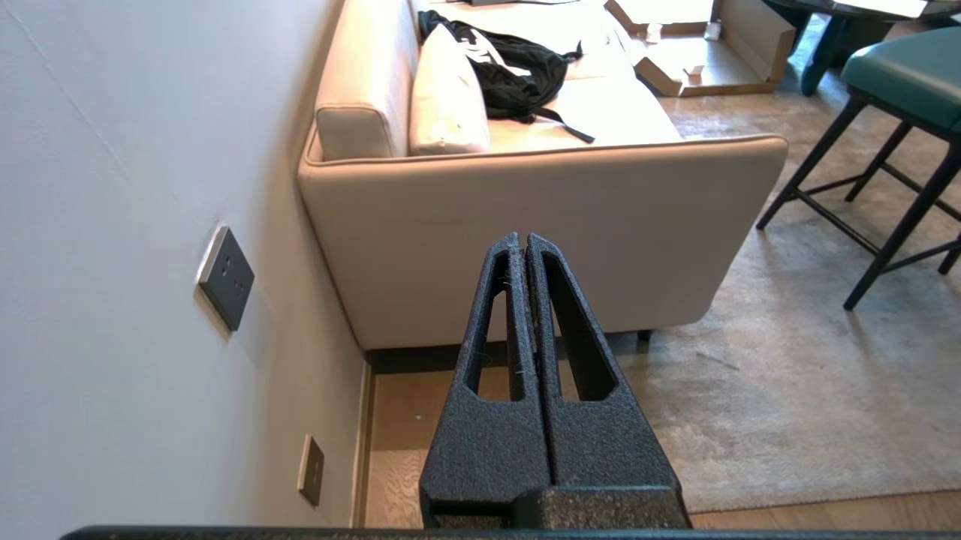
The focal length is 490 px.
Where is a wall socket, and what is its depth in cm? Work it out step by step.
Pixel: (311, 456)
Opposite edges: (307, 500), (314, 440)
Size in the image = sqrt((314 - 307)**2 + (500 - 440)**2) = 60 px
Real size ~ 9.0 cm
Depth = focal length * real size / size in the image = 490 * 9.0 / 60 = 73.5 cm
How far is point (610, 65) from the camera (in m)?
1.551
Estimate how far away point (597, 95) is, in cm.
142.7
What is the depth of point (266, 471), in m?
0.607
